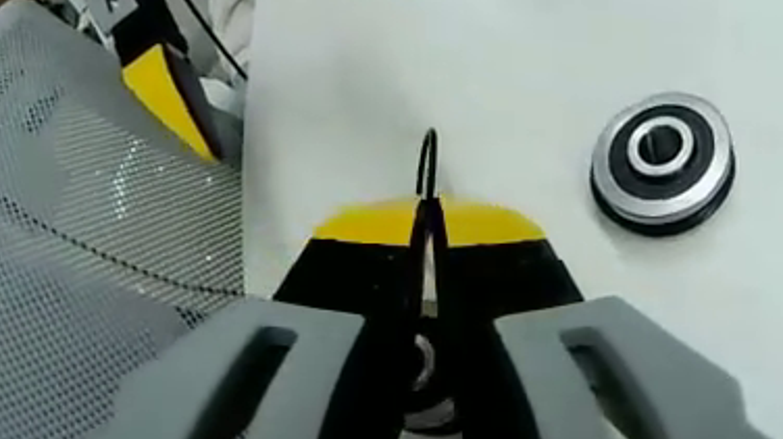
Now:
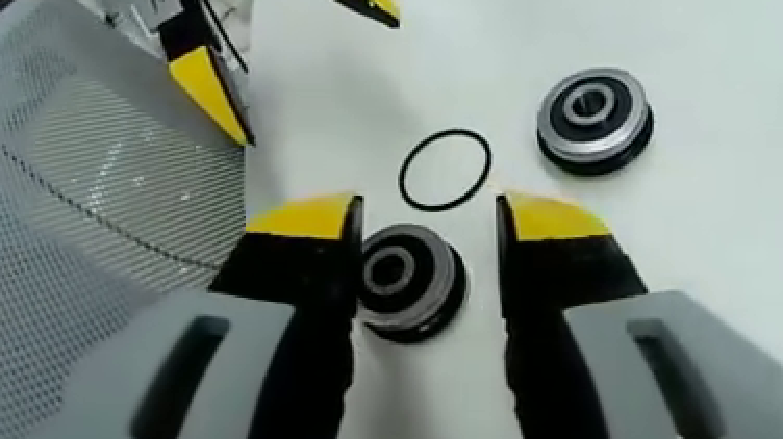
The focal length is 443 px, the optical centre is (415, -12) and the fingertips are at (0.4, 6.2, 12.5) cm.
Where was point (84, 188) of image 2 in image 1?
[76, 220]
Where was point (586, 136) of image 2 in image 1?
[657, 191]
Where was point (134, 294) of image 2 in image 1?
[135, 325]
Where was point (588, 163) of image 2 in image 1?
[658, 224]
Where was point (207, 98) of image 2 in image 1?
[162, 106]
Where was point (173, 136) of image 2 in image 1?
[163, 157]
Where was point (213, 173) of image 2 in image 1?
[209, 198]
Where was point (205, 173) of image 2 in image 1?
[200, 197]
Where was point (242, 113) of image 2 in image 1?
[206, 122]
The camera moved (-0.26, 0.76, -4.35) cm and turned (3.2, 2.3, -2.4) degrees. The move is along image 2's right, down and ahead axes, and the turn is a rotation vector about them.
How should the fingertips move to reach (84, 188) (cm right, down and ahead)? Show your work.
Match in image 1: (76, 220)
Lens distortion: too large to triangulate
Depth ≈ 16.2 cm
Right of the camera ≈ -17.0 cm
Down from the camera ≈ 10.3 cm
Offset = (right, down, depth) - fingertips = (-17.0, 10.3, 16.2) - (0.4, 6.2, 12.5) = (-17.4, 4.1, 3.7) cm
Is that point where the fingertips would close? no
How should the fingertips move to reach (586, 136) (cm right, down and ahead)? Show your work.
Match in image 1: (657, 191)
Lens distortion: too large to triangulate
Depth ≈ 13.9 cm
Right of the camera ≈ 5.9 cm
Down from the camera ≈ 5.1 cm
Offset = (right, down, depth) - fingertips = (5.9, 5.1, 13.9) - (0.4, 6.2, 12.5) = (5.5, -1.1, 1.4) cm
Is that point where the fingertips would close? no
